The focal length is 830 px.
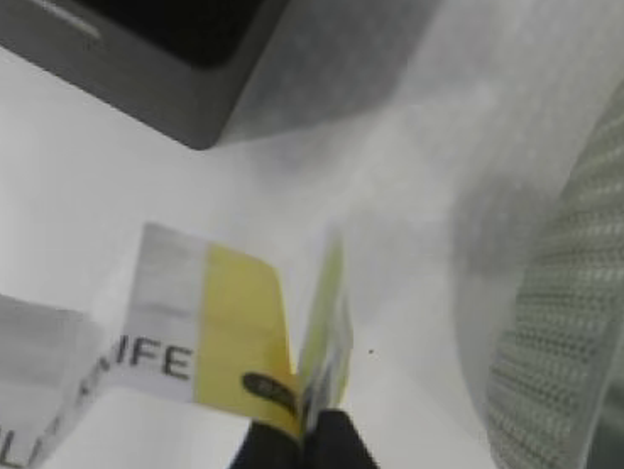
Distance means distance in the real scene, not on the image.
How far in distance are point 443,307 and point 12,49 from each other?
0.14 metres

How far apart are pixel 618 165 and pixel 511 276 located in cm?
6.0

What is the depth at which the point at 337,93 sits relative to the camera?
0.816 feet

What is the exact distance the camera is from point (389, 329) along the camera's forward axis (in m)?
0.25

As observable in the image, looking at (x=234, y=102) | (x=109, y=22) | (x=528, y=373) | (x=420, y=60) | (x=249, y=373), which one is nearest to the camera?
(x=249, y=373)

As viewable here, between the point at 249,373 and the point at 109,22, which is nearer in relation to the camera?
the point at 249,373

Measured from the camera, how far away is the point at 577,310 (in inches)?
7.28

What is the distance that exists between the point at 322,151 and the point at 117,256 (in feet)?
0.22

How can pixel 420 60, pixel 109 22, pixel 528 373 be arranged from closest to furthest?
pixel 109 22, pixel 528 373, pixel 420 60

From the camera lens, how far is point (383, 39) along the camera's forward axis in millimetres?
251

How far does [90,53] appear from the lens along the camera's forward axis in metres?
0.18

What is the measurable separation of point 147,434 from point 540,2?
175 mm

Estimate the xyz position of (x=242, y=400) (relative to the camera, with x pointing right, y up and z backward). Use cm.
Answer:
(-1.0, -2.3, -11.4)

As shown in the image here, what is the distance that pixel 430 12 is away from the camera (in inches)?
10.00

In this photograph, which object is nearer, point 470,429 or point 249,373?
point 249,373

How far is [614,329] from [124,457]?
0.14 meters

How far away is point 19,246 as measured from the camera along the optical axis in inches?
9.24

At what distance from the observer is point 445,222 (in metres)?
0.25

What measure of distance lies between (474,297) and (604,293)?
0.252 feet

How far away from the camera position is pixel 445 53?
254mm

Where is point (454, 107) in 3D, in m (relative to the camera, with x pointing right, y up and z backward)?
(0.043, 0.038, -0.253)

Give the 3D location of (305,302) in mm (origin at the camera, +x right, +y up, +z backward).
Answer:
(-2, -20, -245)

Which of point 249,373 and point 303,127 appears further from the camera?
point 303,127
